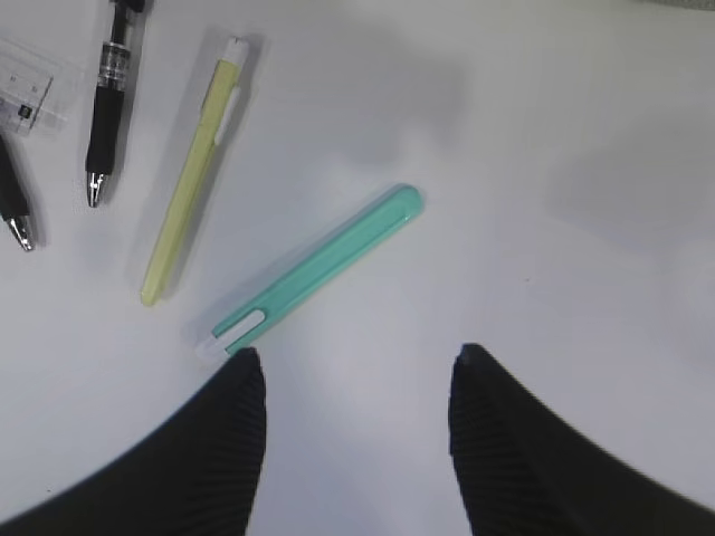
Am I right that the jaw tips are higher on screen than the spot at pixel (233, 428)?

yes

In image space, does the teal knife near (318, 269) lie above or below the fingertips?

above

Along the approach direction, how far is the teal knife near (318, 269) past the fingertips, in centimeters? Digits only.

13.1

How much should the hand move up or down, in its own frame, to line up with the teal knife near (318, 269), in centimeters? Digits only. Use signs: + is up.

-4.4

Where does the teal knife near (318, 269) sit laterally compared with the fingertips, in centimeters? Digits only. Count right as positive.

-1.4

